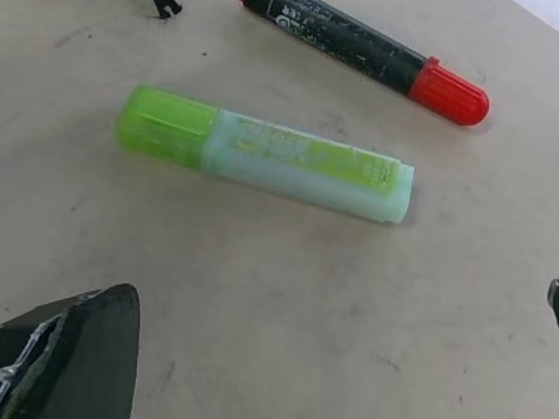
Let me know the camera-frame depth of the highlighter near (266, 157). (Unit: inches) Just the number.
8.1
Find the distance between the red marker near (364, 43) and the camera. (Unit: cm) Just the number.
23.9
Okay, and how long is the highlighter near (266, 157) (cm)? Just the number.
10.5
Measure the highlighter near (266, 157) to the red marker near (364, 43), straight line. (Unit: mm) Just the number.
72
